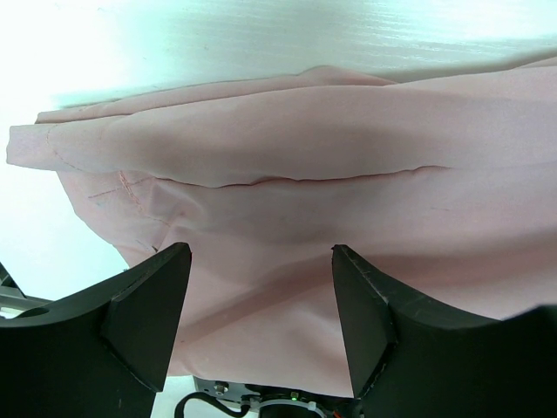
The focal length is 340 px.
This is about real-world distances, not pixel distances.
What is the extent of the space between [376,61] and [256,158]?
5.9 centimetres

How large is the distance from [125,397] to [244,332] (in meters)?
0.105

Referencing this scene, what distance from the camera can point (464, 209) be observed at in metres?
0.141

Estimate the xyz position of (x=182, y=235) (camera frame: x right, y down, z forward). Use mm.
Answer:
(-47, 13, 168)

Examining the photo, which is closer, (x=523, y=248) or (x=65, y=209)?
(x=523, y=248)

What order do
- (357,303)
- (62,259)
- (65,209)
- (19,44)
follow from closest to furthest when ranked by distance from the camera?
1. (357,303)
2. (19,44)
3. (65,209)
4. (62,259)

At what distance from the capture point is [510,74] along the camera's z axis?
0.378 feet

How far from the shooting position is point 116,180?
0.504 ft

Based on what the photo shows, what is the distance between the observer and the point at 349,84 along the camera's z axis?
0.434 feet

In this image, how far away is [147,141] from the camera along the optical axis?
5.07 inches

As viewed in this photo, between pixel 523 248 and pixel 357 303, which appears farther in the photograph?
pixel 523 248

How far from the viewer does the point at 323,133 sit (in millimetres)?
123

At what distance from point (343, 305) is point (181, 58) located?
0.392 ft

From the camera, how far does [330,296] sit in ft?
0.561

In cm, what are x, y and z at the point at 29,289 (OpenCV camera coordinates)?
(-22.8, 7.3, 30.4)

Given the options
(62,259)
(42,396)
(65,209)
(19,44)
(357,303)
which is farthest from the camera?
(62,259)

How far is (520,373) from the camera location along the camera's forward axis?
41 millimetres

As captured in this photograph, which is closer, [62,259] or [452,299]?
[452,299]

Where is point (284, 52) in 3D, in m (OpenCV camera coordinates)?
(0.002, -0.062, 0.135)

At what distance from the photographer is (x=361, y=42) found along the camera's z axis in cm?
12.9

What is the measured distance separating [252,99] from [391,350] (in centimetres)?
9.4

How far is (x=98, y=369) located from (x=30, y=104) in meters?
0.157

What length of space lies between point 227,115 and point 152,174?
0.137ft
